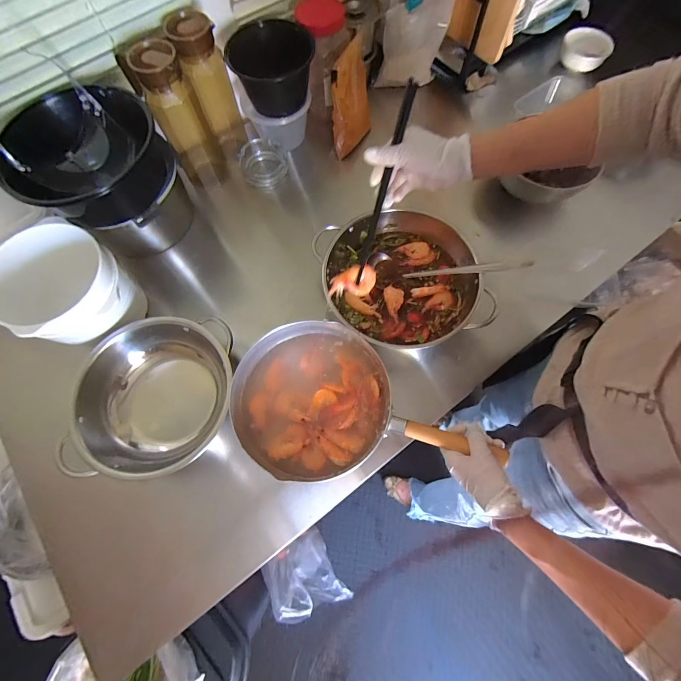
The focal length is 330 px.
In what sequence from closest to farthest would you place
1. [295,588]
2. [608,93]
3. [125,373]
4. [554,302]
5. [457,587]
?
[608,93] < [125,373] < [554,302] < [295,588] < [457,587]

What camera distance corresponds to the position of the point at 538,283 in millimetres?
686

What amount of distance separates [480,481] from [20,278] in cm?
80.6

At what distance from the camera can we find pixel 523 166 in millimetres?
409

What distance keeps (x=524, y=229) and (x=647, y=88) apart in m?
0.451

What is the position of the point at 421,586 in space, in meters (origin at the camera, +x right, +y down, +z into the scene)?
(0.282, 0.857, 1.157)

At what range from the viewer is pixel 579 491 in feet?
1.342

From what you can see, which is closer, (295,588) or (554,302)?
(554,302)

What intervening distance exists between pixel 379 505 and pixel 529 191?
109.4cm

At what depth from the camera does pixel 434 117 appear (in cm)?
85.9

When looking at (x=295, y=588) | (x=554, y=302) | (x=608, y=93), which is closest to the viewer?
(x=608, y=93)

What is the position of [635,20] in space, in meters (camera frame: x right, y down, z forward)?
(0.862, -0.936, 0.970)

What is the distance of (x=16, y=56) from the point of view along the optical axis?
0.469m

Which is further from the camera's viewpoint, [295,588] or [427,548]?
[427,548]

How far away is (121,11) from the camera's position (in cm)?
51.3

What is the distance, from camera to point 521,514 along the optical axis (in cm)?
38.5

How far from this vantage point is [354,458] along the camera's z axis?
523 mm

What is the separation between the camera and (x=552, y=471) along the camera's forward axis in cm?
46.1

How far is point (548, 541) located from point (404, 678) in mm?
1100

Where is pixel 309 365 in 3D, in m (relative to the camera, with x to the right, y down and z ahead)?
(-0.053, 0.044, 0.573)

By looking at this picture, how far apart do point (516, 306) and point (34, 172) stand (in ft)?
2.956

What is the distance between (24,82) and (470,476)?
2.789 feet

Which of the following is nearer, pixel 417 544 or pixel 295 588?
pixel 295 588
